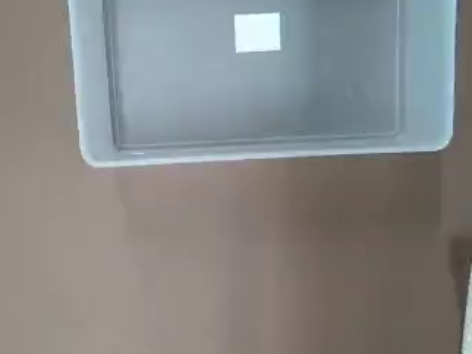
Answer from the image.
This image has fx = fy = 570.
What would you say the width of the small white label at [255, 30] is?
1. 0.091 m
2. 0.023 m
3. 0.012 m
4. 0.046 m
4
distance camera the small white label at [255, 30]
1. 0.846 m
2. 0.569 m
2
